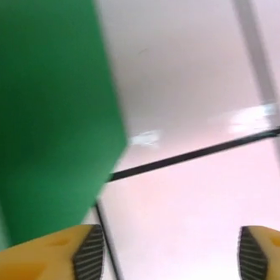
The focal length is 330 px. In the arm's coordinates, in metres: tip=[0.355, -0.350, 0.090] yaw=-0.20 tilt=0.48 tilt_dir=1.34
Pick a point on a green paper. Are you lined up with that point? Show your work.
Green paper: pixel (26, 102)
Going straight down, the gripper lands at: (167, 188)
Gap right in the picture ≈ -0.074 m
Gap up in the picture ≈ 0.045 m
Picture right, in the arm's axes = (cos(yaw), sin(yaw)) = (cos(-0.20), sin(-0.20)) = (0.980, -0.199)
Picture up, in the arm's axes = (-sin(yaw), cos(yaw)) = (0.199, 0.980)
Move = gap right · picture right + gap up · picture up = -0.074 · (0.980, -0.199) + 0.045 · (0.199, 0.980) = (-0.064, 0.059) m
New position = tip + move = (0.355, -0.350) + (-0.064, 0.059) = (0.291, -0.291) m
Distance to move = √((-0.064)² + 0.059²) = 0.087 m
Lined up (within 0.02 m)? 0.087 ≥ 0.02, so no
